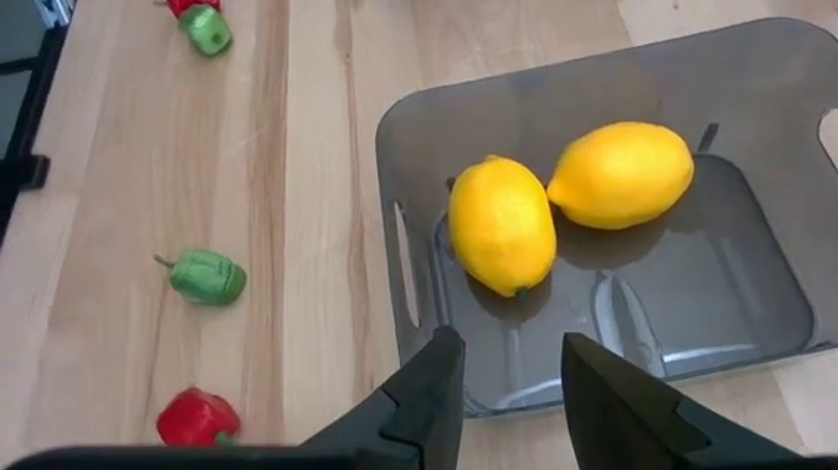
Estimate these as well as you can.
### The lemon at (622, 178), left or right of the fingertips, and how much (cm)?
right 5.7 centimetres

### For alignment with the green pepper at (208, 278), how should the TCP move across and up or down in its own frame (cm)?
left 15.3 centimetres, down 3.9 centimetres

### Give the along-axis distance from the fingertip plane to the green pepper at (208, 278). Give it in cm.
13.7 centimetres

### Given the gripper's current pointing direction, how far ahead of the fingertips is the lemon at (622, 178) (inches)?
4.7 inches

